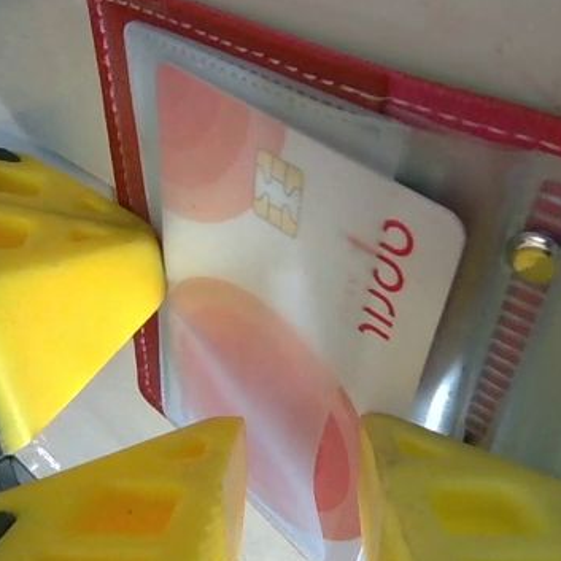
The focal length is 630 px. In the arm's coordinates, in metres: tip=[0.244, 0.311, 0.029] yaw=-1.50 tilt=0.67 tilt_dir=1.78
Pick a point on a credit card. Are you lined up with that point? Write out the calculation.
Credit card: pixel (297, 304)
Spot straight below the gripper: (335, 413)
Gap right in the image ≈ -0.009 m
Gap up in the image ≈ 0.018 m
Image right, in the arm's axes = (cos(yaw), sin(yaw)) = (cos(-1.50), sin(-1.50)) = (0.071, -0.997)
Image up, in the arm's axes = (-sin(yaw), cos(yaw)) = (0.997, 0.071)
Move = gap right × image right + gap up × image up = -0.009 × (0.071, -0.997) + 0.018 × (0.997, 0.071) = (0.017, 0.010) m
New position = tip + move = (0.244, 0.311) + (0.017, 0.010) = (0.261, 0.321) m
Distance to move = √(0.017² + 0.010²) = 0.01972 m
Lined up (within 0.02 m)? 0.01972 < 0.02, so yes
